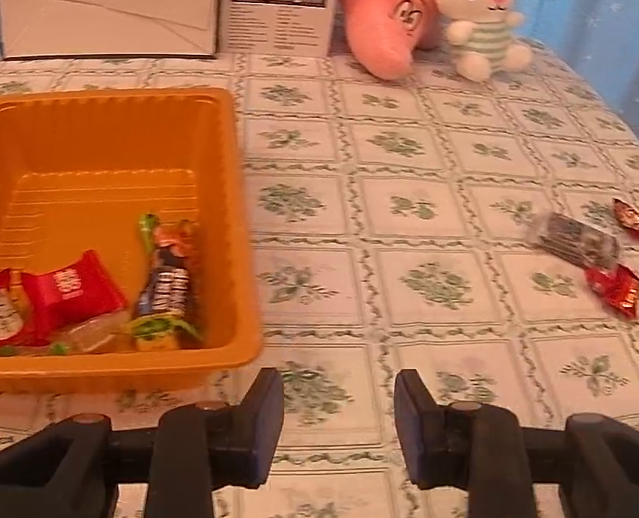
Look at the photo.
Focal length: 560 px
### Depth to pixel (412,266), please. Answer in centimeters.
Close to 41.4 cm.

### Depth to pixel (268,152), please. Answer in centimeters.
Close to 49.3 cm.

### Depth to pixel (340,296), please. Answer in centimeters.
Close to 38.7 cm.

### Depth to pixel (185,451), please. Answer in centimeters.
Close to 8.3 cm.

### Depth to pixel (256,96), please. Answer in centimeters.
Close to 56.6 cm.

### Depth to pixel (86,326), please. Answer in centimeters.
Close to 32.3 cm.

